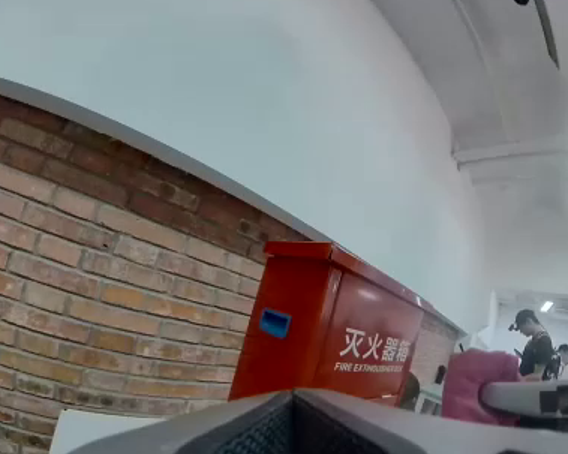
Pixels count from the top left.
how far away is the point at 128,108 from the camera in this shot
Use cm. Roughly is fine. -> 43 cm
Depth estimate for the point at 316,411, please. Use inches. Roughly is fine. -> 3 in
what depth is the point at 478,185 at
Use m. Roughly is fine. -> 2.21 m
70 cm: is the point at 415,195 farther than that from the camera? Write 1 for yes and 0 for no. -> 1
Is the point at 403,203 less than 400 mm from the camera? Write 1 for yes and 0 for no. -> 0
